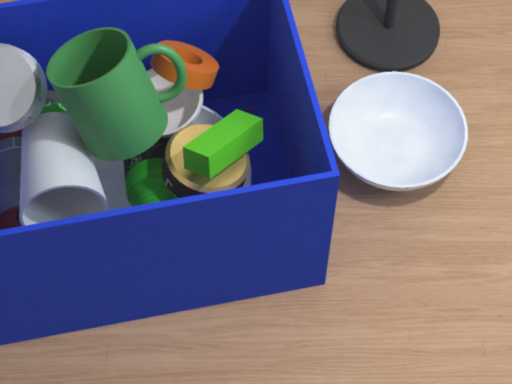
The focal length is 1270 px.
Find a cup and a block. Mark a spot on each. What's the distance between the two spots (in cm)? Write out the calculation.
Cup: pixel (55, 168), depth ≈ 119.8 cm
Block: pixel (222, 143), depth ≈ 121.8 cm
Offset across the image ≈ 15.9 cm
Depth offset = 121.8 - 119.8 = 2.0 cm
Distance = sqrt(offset across the image^2 + depth offset^2) = sqrt(15.9^2 + 2.0^2) = 16.0 cm
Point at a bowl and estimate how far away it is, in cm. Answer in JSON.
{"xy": [398, 130], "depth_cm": 143.9}
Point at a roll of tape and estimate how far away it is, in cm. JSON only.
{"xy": [194, 64], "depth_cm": 127.8}
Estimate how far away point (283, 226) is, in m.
1.213
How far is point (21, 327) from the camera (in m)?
1.277
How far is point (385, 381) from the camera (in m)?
1.288
